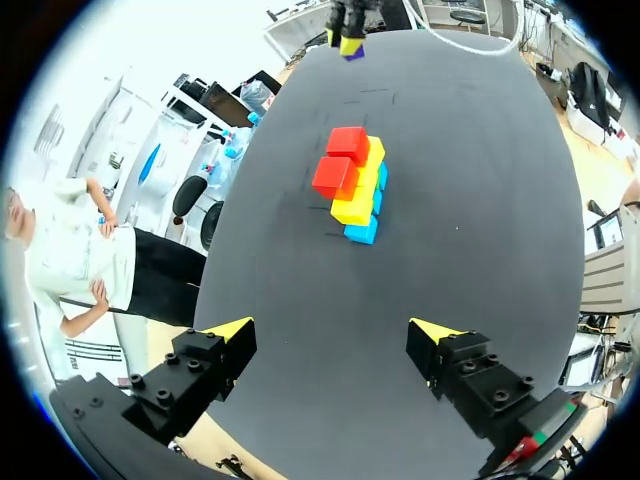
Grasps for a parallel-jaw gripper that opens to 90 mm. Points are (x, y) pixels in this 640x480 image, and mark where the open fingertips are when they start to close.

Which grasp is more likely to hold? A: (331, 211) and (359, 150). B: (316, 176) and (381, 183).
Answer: B

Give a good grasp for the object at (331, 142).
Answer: [[323, 154], [393, 155]]

